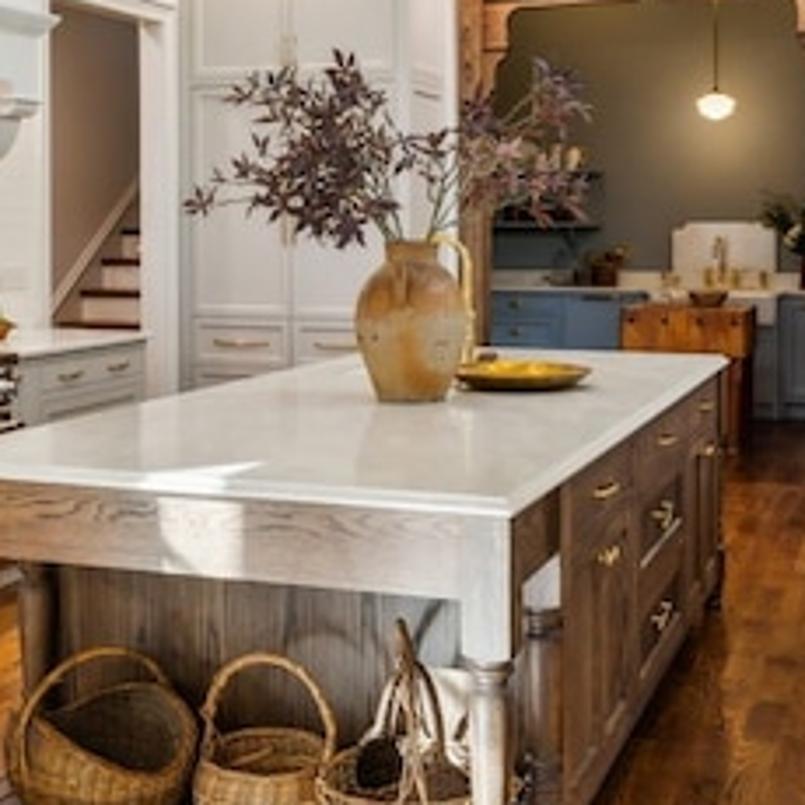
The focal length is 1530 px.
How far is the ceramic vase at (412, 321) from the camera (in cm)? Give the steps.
Edges: (412, 239), (412, 404)
Physical span: about 36.0 cm
Span in the image = 404 - 239 = 165 px
Depth = focal length * physical span / span in the image = 1530 * 36.0 / 165 = 333.8 cm
